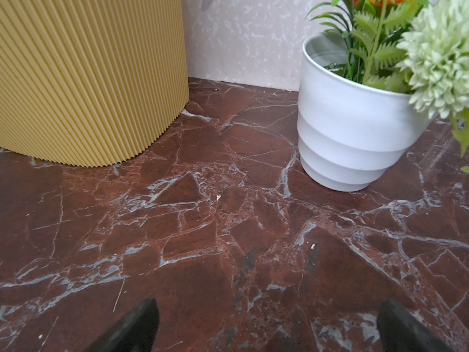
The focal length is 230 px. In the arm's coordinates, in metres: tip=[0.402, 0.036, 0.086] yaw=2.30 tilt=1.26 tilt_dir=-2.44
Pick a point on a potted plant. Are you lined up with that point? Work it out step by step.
Potted plant: pixel (351, 125)
Where the gripper would land if it went straight down: (253, 351)
Offset right in the picture ≈ 0.069 m
Offset up in the picture ≈ 0.121 m
Picture right, in the arm's axes = (cos(yaw), sin(yaw)) = (cos(2.30), sin(2.30)) = (-0.666, 0.746)
Picture up, in the arm's axes = (-sin(yaw), cos(yaw)) = (-0.746, -0.666)
Move = offset right · picture right + offset up · picture up = 0.069 · (-0.666, 0.746) + 0.121 · (-0.746, -0.666) = (-0.136, -0.029) m
New position = tip + move = (0.402, 0.036) + (-0.136, -0.029) = (0.266, 0.007) m
Distance to move = √((-0.136)² + (-0.029)²) = 0.139 m
Lined up (within 0.02 m)? 0.139 ≥ 0.02, so no
